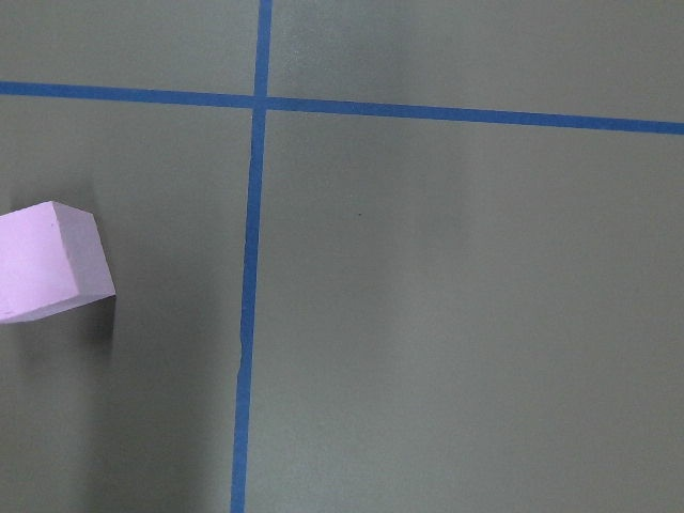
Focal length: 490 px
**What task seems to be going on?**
The task isn't clear, but it may involve finding or picking up the block.

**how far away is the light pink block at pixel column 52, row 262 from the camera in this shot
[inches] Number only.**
12.0

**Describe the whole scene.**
The view looks down on a flat gray surface with two blue lines crossing near the upper left. A light pinkish-purple block is partly cut off by the left edge, with soft shadows around it. The rest of the surface is mostly empty, and no gripper fingers are visible.

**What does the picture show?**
A light pinkish-purple block sits at the left edge of a plain gray surface marked with crossing blue lines.

